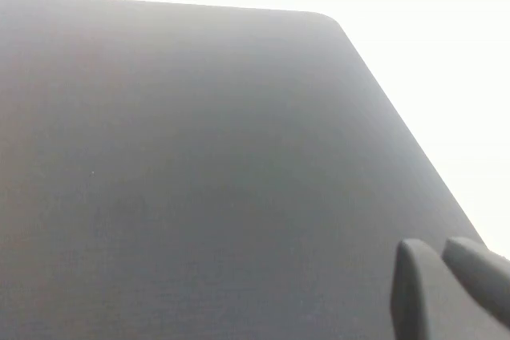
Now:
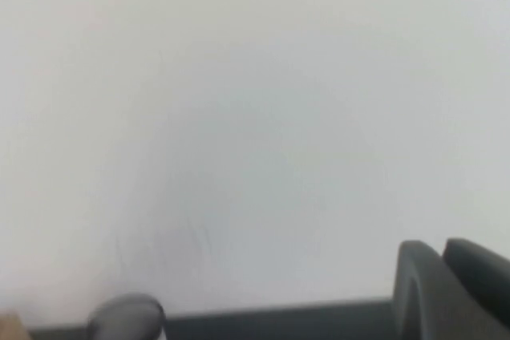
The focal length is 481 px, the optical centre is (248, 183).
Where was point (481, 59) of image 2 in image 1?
out of view
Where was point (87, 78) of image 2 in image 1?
out of view
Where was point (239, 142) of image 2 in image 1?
out of view
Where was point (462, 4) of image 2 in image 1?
out of view
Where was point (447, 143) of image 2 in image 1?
out of view
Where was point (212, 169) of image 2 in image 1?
out of view
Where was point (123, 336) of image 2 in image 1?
out of view
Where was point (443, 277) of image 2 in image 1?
on the gripper
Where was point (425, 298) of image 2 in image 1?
on the gripper
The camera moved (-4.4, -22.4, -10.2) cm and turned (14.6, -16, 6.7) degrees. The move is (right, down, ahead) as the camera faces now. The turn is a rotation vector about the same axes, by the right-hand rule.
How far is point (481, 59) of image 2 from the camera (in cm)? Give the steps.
Match in image 1: out of view, so can't triangulate
Depth by eye: about 51.4 cm
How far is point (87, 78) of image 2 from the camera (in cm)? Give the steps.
Match in image 1: out of view, so can't triangulate
Depth by eye: about 53.5 cm
